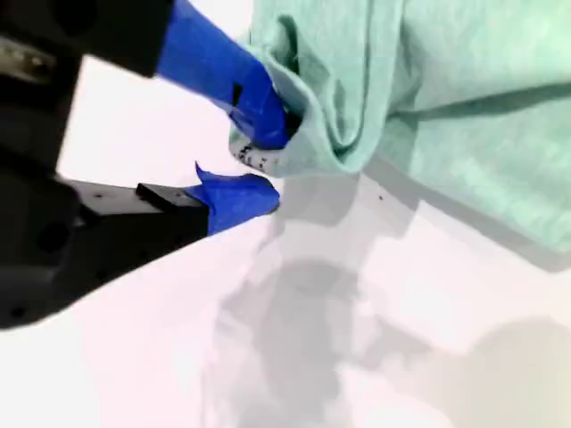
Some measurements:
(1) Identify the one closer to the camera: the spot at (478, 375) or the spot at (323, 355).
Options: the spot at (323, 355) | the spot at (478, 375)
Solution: the spot at (478, 375)
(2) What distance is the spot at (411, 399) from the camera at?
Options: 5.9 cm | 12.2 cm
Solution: 12.2 cm
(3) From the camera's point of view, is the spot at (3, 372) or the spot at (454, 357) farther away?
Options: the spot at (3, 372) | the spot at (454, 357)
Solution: the spot at (3, 372)
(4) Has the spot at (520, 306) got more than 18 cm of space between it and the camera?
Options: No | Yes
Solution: No
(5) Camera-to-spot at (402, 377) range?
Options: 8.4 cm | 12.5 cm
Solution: 12.5 cm
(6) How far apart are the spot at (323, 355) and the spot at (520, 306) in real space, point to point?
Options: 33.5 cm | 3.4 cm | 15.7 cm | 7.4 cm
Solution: 7.4 cm
